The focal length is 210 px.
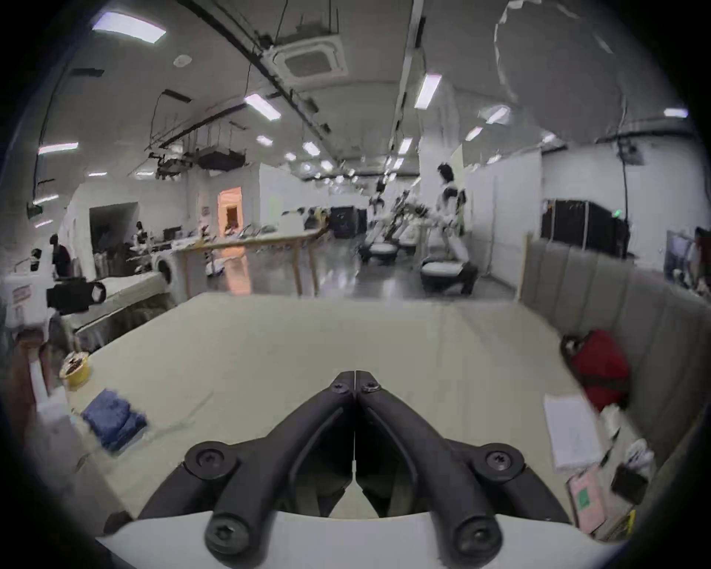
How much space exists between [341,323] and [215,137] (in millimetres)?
8353

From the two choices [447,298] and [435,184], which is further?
[435,184]

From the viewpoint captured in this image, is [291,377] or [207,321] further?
[207,321]

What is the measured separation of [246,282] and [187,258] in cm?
123.1

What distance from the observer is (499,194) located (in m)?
2.467

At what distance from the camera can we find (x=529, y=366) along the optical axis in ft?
1.552

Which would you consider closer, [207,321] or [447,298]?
[207,321]

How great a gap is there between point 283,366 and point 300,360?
0.059 metres

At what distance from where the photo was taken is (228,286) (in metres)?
3.096

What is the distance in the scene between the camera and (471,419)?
0.360m

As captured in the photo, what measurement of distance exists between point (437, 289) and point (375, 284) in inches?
33.83

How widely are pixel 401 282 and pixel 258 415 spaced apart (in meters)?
2.666

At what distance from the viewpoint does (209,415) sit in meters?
0.362

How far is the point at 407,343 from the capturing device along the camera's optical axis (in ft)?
2.267

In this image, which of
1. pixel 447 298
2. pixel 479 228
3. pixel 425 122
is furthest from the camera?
pixel 425 122

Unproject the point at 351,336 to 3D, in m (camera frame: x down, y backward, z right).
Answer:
(0.187, -0.749, -0.016)

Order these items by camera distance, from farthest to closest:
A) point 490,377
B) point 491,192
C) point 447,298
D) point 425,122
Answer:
point 425,122
point 491,192
point 447,298
point 490,377

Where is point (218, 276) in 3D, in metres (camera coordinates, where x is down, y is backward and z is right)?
(-0.164, -3.681, -2.776)

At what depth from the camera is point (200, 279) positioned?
8.097 feet

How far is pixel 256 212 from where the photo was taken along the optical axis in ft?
20.720

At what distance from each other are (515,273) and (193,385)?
323.6cm

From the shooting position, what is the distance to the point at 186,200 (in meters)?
5.668

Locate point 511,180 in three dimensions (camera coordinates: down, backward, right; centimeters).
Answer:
(-143.0, -212.2, 213.0)
